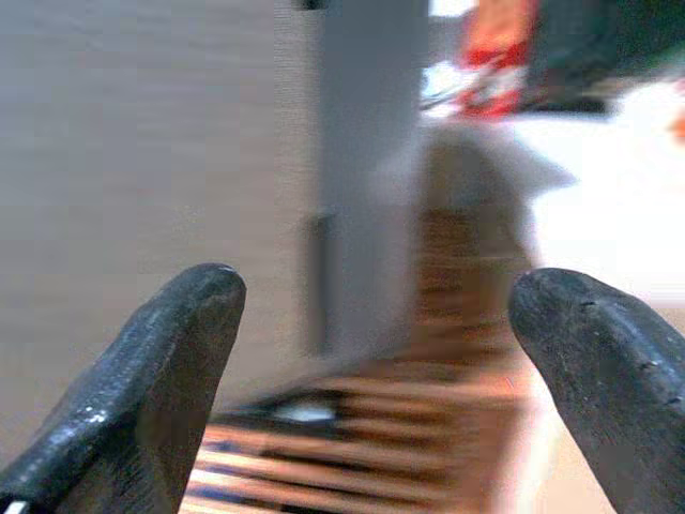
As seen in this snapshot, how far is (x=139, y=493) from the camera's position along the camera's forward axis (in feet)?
0.198

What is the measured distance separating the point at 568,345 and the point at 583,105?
0.957 meters

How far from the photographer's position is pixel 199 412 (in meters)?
0.078

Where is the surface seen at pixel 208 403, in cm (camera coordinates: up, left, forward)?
(-2.9, 2.6, 8.2)

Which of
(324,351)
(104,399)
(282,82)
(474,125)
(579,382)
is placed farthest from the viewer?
(474,125)

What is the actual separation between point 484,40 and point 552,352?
2.967 ft

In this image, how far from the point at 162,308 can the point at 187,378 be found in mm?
12

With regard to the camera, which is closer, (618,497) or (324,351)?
(618,497)

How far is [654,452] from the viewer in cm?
6.1

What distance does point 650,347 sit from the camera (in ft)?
0.206

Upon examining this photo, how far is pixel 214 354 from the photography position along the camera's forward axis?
0.274 ft

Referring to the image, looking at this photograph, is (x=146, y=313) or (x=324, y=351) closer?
(x=146, y=313)

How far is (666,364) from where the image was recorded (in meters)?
0.061

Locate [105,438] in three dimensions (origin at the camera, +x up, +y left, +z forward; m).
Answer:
(-0.024, 0.030, 0.055)

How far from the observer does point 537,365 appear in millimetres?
93

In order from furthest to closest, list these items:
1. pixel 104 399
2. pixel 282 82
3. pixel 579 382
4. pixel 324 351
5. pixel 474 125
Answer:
pixel 474 125 > pixel 324 351 > pixel 282 82 > pixel 579 382 > pixel 104 399

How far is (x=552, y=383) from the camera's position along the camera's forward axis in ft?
0.286

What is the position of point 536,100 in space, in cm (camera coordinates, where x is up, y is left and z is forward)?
(30.8, -39.7, 87.0)

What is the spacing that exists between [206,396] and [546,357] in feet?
0.223

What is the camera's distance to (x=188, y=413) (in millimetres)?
73

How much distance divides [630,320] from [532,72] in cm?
92.9

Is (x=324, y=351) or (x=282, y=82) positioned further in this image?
(x=324, y=351)
